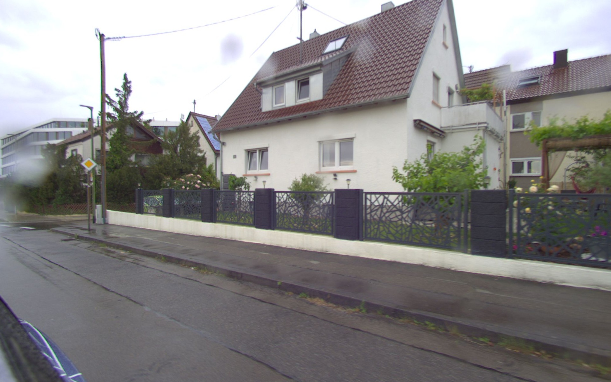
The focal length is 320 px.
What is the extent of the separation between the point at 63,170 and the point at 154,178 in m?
6.76

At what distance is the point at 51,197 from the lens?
24220mm

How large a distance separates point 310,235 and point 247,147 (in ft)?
28.1

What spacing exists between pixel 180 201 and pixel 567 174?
20803mm

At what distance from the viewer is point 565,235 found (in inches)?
218

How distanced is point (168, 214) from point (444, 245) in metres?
9.80

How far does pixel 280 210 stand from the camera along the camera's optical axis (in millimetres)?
8435

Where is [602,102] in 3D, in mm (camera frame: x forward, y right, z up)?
(16943, 16107, 4529)

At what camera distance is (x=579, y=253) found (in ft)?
17.0

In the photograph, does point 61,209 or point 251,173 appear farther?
point 61,209

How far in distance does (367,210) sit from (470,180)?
210 centimetres

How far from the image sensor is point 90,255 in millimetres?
8759

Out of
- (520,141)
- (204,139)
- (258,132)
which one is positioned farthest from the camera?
(204,139)

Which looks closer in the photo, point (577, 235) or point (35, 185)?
point (577, 235)

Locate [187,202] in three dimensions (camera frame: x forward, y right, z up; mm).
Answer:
(13536, -4833, -543)

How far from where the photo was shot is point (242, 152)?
1554 centimetres

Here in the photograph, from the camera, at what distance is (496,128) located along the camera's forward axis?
13434mm

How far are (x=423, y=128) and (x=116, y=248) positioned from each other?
35.2ft

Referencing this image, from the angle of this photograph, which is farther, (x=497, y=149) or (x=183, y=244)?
(x=497, y=149)

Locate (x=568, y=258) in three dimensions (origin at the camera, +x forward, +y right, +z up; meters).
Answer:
(4.75, 4.01, -0.99)

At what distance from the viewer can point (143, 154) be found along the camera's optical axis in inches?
1140

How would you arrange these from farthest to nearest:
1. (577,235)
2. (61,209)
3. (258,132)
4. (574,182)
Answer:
(61,209) > (574,182) > (258,132) > (577,235)

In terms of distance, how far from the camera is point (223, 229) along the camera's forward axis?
9.87m
